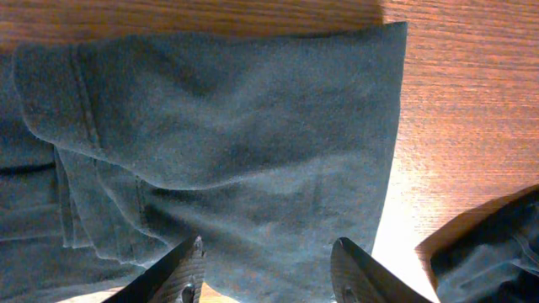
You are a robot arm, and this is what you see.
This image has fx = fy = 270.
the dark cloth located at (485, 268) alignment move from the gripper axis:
right by 18.5 cm; down by 11.6 cm
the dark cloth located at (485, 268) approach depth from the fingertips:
9.7 cm
